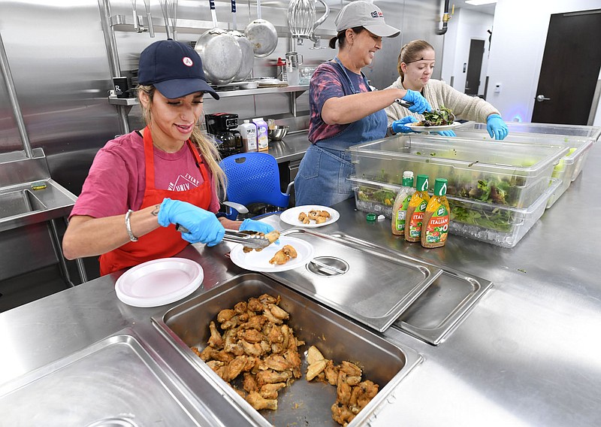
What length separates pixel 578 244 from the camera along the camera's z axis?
4.62ft

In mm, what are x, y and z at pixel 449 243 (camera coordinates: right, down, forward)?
(590, 120, 1441)

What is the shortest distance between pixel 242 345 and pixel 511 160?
1305 mm

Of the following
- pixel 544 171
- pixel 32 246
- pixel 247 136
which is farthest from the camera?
pixel 247 136

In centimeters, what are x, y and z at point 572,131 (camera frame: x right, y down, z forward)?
(176, -53, 236)

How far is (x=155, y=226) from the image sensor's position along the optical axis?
48.3 inches

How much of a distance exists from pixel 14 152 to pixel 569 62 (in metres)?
7.48

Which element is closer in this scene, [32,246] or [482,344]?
[482,344]

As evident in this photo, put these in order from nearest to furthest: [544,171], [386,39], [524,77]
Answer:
[544,171] → [386,39] → [524,77]

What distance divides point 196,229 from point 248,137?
7.82 ft

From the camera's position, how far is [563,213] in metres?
1.73

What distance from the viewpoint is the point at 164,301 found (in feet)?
3.59

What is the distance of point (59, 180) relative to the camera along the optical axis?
2818 mm

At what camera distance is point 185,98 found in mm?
1375

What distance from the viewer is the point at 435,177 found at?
1513 millimetres

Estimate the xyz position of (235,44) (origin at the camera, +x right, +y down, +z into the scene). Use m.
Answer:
(-0.53, -1.36, 2.94)

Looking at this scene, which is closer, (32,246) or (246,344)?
(246,344)

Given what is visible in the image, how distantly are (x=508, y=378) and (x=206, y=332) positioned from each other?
85cm

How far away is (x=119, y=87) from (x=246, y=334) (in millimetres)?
2425

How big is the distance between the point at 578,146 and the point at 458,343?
163cm

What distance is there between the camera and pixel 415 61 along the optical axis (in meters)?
2.70

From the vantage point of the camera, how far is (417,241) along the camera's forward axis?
146 centimetres

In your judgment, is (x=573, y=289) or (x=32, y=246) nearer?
(x=573, y=289)
